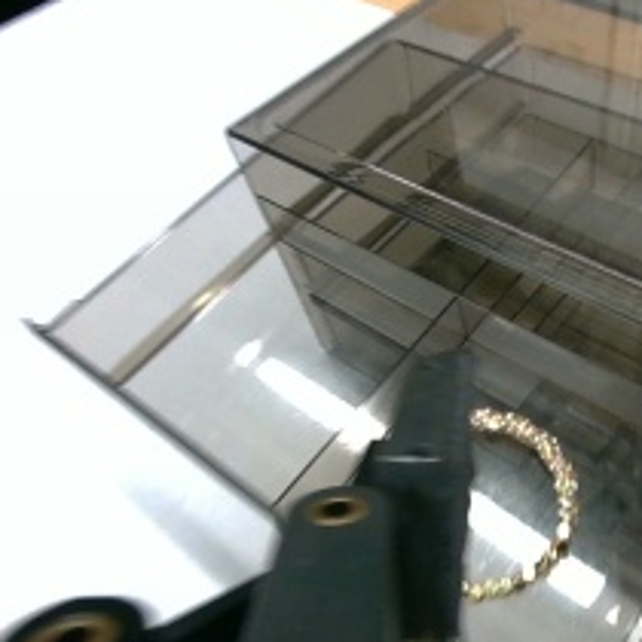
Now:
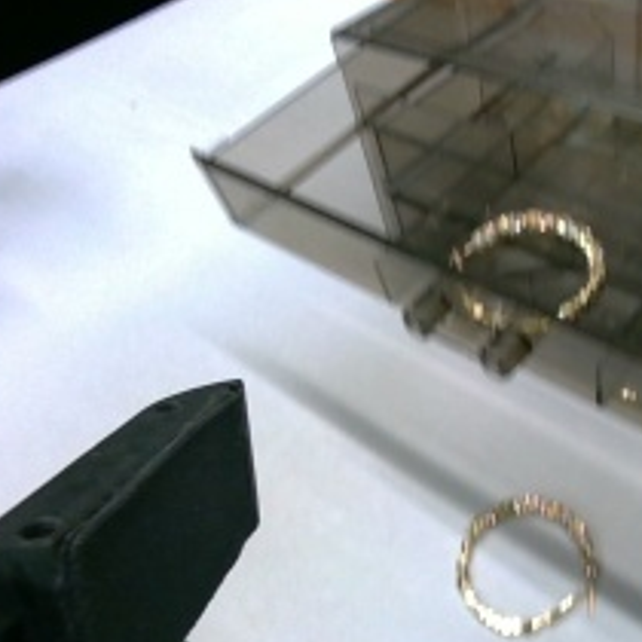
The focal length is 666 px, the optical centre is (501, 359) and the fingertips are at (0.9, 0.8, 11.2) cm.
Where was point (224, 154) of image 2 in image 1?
[65, 321]
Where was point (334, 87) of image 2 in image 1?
[235, 196]
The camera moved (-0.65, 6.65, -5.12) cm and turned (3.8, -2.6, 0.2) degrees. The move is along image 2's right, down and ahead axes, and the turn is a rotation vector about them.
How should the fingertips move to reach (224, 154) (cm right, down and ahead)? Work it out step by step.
Match in image 1: (65, 321)
Lens distortion: small
Corrected for the turn = (65, 321) rotated by (-3.8, 2.6, -0.2) degrees = (108, 367)
Disparity in y = 367 − 154 = 213 px
Pixels from centre = 367 − 359 = 8 px
Depth = (focal length × move down − pixels from centre × move ahead) / disparity = (666 × 6.65 − 8 × (-5.12)) / 213 = (4428.9 − (-40.96)) / 213 = 4469.86 / 213 = 21.0 cm
Right of the camera = (x − centre x) × depth / focal length = (224 − 501) × 21.0 / 666 = -8.7 cm
Down from the camera = (y − centre y) × depth / focal length = (154 − 359) × 21.0 / 666 = -6.5 cm
From the fingertips = (right, down, depth) − fingertips = (-8.7, -6.5, 21.0) − (0.9, 0.8, 11.2) = (-9.6, -7.3, 9.8) cm
Would closing now pinch that exact spot? no
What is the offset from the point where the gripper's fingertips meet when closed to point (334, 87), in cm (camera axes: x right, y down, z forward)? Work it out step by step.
Match in image 1: (235, 196)
Lens distortion: small
Corrected for the turn = (235, 196) rotated by (-3.8, 2.6, -0.2) degrees = (272, 245)
Disparity in y = 245 − 87 = 158 px
Pixels from centre = 245 − 359 = -114 px
Depth = (focal length × move down − pixels from centre × move ahead) / disparity = (666 × 6.65 − (-114) × (-5.12)) / 158 = (4428.9 − 583.68) / 158 = 3845.22 / 158 = 24.3 cm
Right of the camera ≈ -6.2 cm
Down from the camera ≈ -10.1 cm
From the fingertips = (right, down, depth) − fingertips = (-6.2, -10.1, 24.3) − (0.9, 0.8, 11.2) = (-7.1, -10.9, 13.1) cm
Would closing now pinch that exact spot? no
